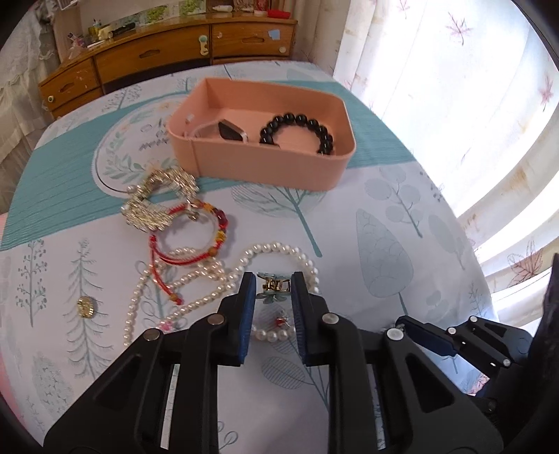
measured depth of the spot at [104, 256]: 0.145 m.
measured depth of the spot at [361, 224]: 0.188 m.
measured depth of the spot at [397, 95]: 0.357 m.
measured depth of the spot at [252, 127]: 0.241 m.
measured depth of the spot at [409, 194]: 0.218 m.
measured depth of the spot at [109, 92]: 0.594 m.
